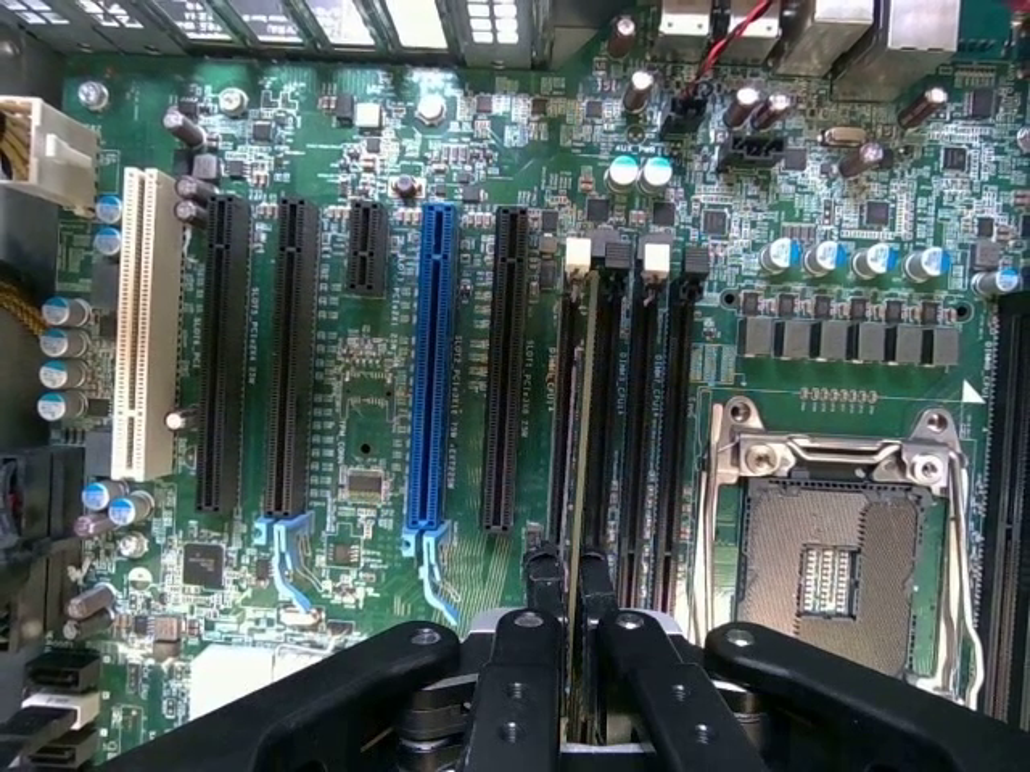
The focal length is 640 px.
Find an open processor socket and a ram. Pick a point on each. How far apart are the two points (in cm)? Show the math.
Open processor socket: at (837, 555), depth ≈ 18.0 cm
Ram: at (580, 420), depth ≈ 17.7 cm
Difference in the image plane ≈ 8.4 cm
Depth difference = 18.0 - 17.7 = 0.3 cm
Distance = √(difference in the image plane² + depth difference²) = √(8.4² + 0.3²) = 8.4 cm
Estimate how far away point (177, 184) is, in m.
0.175
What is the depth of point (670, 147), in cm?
18.1
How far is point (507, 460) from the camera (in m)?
0.178
